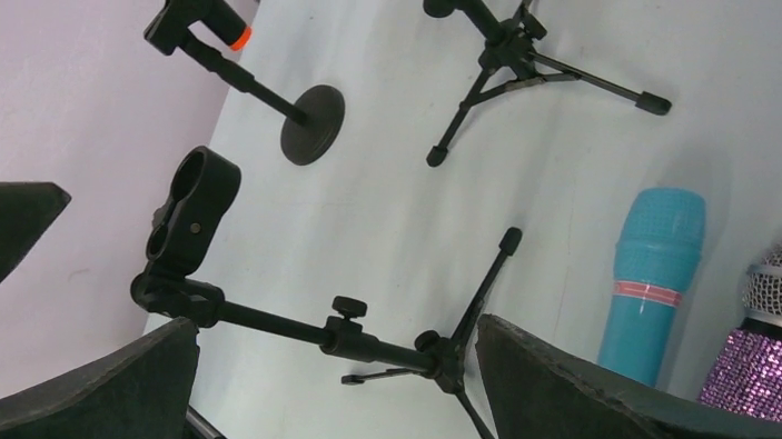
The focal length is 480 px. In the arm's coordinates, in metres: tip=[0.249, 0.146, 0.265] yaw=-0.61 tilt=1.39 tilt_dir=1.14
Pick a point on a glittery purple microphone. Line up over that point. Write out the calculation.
Glittery purple microphone: at (755, 383)
Going straight down, the gripper lands at: (602, 410)
Gap right in the picture ~ 0.084 m
Gap up in the picture ~ 0.000 m
Picture right, in the arm's axes = (cos(yaw), sin(yaw)) = (cos(-0.61), sin(-0.61)) = (0.820, -0.573)
Picture up, in the arm's axes = (-sin(yaw), cos(yaw)) = (0.573, 0.820)
Move = gap right * picture right + gap up * picture up = 0.084 * (0.820, -0.573) + 0.000 * (0.573, 0.820) = (0.069, -0.048) m
New position = tip + move = (0.249, 0.146) + (0.069, -0.048) = (0.318, 0.098) m
Length of the move = sqrt(0.069**2 + (-0.048)**2) = 0.084 m
Lined up already (within 0.02 m)? 0.084 >= 0.02, so no
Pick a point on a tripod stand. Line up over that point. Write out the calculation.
Tripod stand: at (510, 36)
Going straight down, the gripper lands at: (602, 410)
Gap right in the picture ~ 0.017 m (as if seen from straight overhead; perspective puts the point's pixel left of the landing spot)
Gap up in the picture ~ 0.265 m
Picture right, in the arm's axes = (cos(yaw), sin(yaw)) = (cos(-0.61), sin(-0.61)) = (0.820, -0.573)
Picture up, in the arm's axes = (-sin(yaw), cos(yaw)) = (0.573, 0.820)
Move = gap right * picture right + gap up * picture up = 0.017 * (0.820, -0.573) + 0.265 * (0.573, 0.820) = (0.166, 0.208) m
New position = tip + move = (0.249, 0.146) + (0.166, 0.208) = (0.415, 0.354) m
Length of the move = sqrt(0.166**2 + 0.208**2) = 0.266 m
Lined up already (within 0.02 m)? 0.266 >= 0.02, so no
